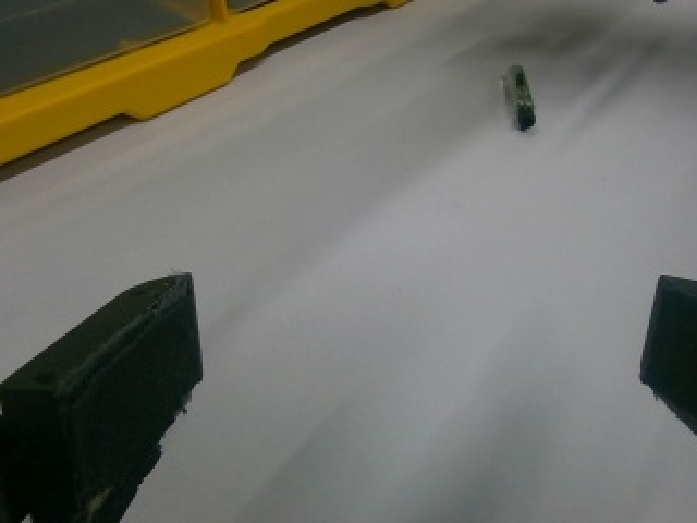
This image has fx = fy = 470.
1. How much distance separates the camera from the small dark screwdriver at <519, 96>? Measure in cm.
Estimated at 23.4 cm.
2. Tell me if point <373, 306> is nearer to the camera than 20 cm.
Yes.
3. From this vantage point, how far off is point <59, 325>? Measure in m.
The depth is 0.153 m.
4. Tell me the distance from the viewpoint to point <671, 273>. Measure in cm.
17.4 cm or so.
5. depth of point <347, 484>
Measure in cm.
Roughly 12.4 cm.
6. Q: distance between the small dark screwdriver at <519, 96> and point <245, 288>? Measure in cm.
About 16.8 cm apart.
